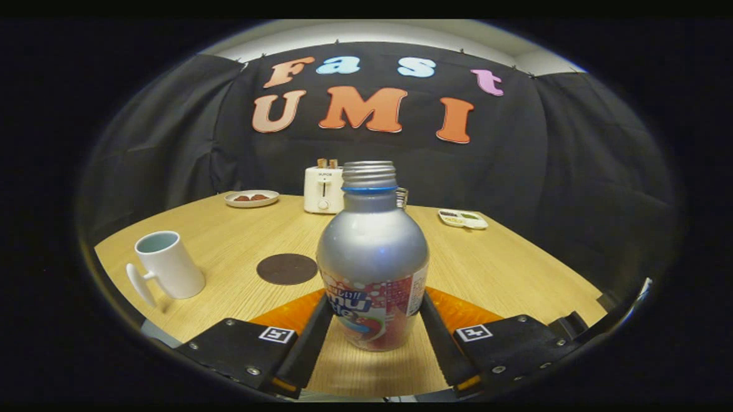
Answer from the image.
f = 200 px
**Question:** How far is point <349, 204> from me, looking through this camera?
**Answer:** 10.9 centimetres

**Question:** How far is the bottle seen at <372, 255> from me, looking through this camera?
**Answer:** 9.7 centimetres

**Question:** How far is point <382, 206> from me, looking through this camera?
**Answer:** 10.6 centimetres

